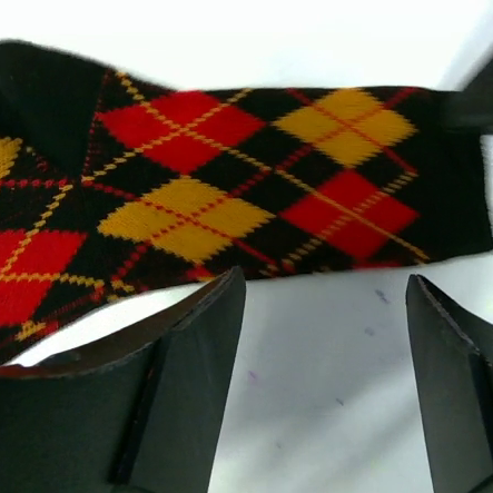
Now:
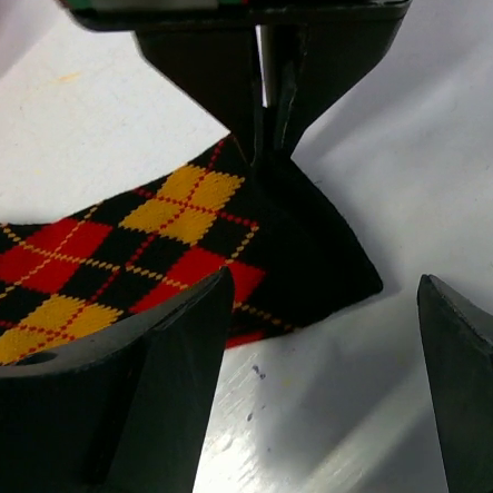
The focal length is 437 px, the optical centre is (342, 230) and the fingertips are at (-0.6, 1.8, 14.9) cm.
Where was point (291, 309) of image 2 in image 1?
[432, 247]
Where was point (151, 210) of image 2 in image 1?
[309, 120]
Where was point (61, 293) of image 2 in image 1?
[195, 176]
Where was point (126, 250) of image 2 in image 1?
[277, 153]
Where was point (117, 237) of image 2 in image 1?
[268, 136]
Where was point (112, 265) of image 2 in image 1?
[262, 164]
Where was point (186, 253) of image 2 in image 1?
[339, 173]
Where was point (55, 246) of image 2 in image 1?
[187, 120]
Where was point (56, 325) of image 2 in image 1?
[187, 210]
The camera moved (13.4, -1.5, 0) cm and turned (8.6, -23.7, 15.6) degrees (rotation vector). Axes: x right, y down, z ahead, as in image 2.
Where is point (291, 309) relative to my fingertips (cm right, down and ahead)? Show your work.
In image 1: (432, 247)
Lens distortion: small
Without the rotation = (432, 247) rotated by (-8.6, 23.7, -15.6) degrees = (665, 265)
Parallax in x = 665 − 291 = 374 px
Pixels from centre = 665 − 342 = 323 px
Depth = (focal length × move right − pixels from centre × move ahead) ÷ parallax = (437 × 13.4 − 323 × 0) ÷ 374 = (5855.8 − 0) ÷ 374 = 5855.8 ÷ 374 = 15.7 cm
Right of the camera = (x − centre x) × depth ÷ focal length = (291 − 342) × 15.7 ÷ 437 = -1.8 cm
Down from the camera = (y − centre y) × depth ÷ focal length = (309 − 230) × 15.7 ÷ 437 = 2.8 cm
Offset = (right, down, depth) − fingertips = (-1.8, 2.8, 15.7) − (-0.6, 1.8, 14.9) = (-1.2, 1.0, 0.8) cm
Between the fingers? maybe
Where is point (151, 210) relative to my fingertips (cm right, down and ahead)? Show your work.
In image 1: (309, 120)
Lens distortion: small
Without the rotation = (309, 120) rotated by (-8.6, 23.7, -15.6) degrees = (471, 172)
Parallax in x = 471 − 151 = 320 px
Pixels from centre = 471 − 342 = 129 px
Depth = (focal length × move right − pixels from centre × move ahead) ÷ parallax = (437 × 13.4 − 129 × 0) ÷ 320 = (5855.8 − 0) ÷ 320 = 5855.8 ÷ 320 = 18.3 cm
Right of the camera = (x − centre x) × depth ÷ focal length = (151 − 342) × 18.3 ÷ 437 = -8.0 cm
Down from the camera = (y − centre y) × depth ÷ focal length = (210 − 230) × 18.3 ÷ 437 = -0.8 cm
Offset = (right, down, depth) − fingertips = (-8.0, -0.8, 18.3) − (-0.6, 1.8, 14.9) = (-7.4, -2.6, 3.4) cm
Between the fingers? no
